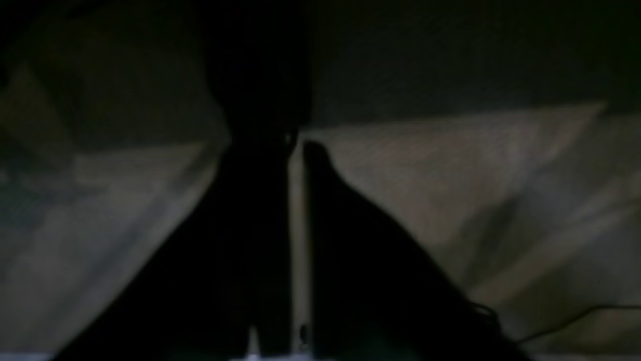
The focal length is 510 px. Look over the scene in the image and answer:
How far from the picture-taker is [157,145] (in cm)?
74.4

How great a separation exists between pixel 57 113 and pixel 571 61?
0.683 metres

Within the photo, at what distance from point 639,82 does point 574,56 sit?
9.8 cm

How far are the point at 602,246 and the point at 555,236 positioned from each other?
85 millimetres

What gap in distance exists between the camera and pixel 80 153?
2.495ft

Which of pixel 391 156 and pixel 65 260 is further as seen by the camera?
pixel 65 260

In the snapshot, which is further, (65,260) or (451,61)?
(65,260)

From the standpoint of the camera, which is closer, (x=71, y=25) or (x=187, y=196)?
(x=71, y=25)

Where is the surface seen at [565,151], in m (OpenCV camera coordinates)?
(0.342, -0.039, 0.740)

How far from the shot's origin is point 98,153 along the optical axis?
0.762 metres

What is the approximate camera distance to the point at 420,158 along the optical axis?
756 mm

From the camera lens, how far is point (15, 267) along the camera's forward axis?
0.969 metres

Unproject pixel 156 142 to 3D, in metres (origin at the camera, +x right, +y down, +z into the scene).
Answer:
(-0.242, -0.054, 0.742)

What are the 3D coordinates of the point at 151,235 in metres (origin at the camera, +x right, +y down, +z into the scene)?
(-0.301, 0.099, 0.887)

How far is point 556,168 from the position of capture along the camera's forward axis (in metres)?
0.766

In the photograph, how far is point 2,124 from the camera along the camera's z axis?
73.2 cm

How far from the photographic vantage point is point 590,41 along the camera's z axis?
0.623 metres

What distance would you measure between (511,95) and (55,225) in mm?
769

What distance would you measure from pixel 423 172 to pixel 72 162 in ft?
1.765

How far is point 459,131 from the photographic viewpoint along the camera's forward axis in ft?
2.362

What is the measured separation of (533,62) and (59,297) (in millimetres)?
980
